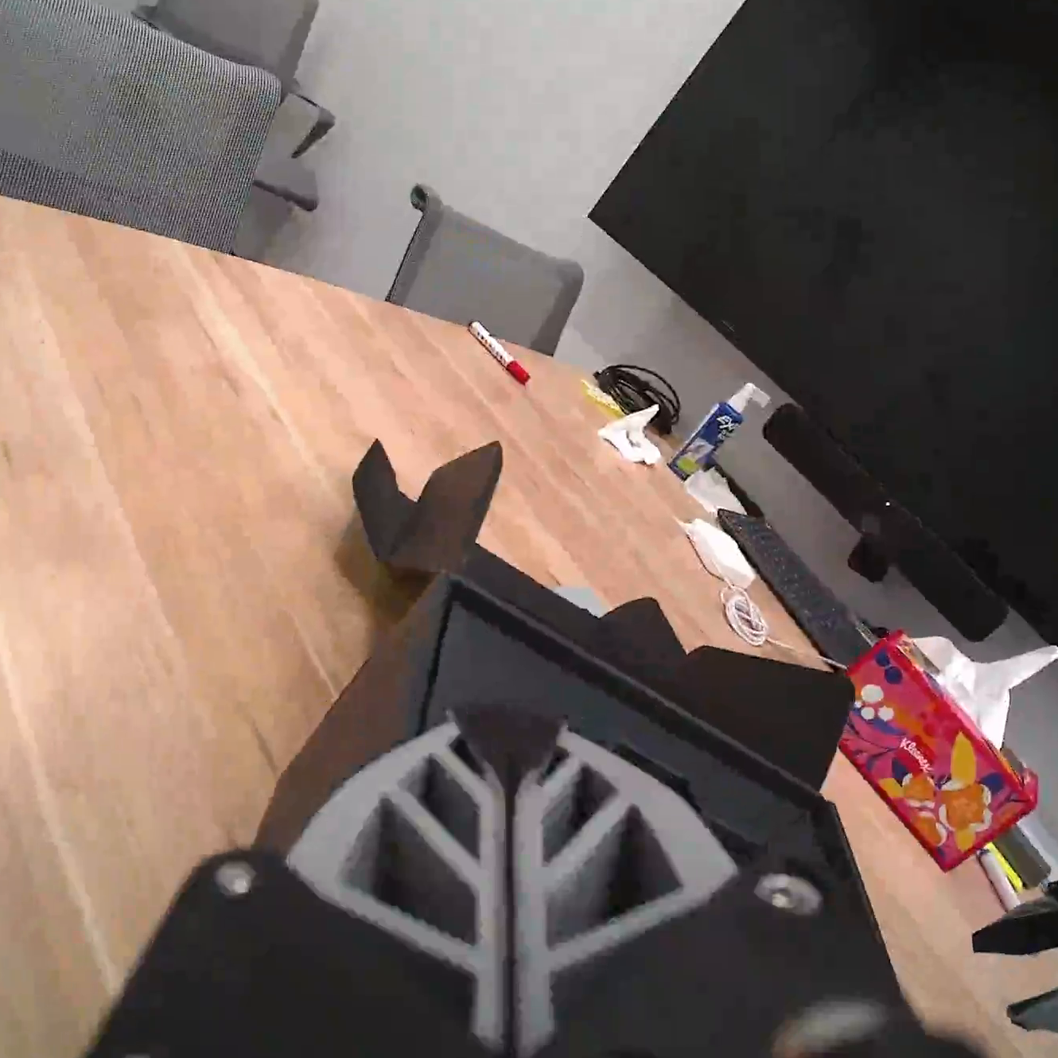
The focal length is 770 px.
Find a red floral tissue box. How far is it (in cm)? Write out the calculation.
Pixel: (952, 789)
Endpoints: (854, 664), (999, 833)
Size in pixels = √((999 − 854)² + (833 − 664)²) = 223 px
Real size ≈ 22.7 cm
Depth = focal length × real size / size in pixels = 770 × 22.7 / 223 = 78.4 cm
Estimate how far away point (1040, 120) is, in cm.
100.1
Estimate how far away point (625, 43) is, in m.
1.571
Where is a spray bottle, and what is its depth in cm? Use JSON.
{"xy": [726, 416], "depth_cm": 122.4}
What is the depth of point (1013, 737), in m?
1.092
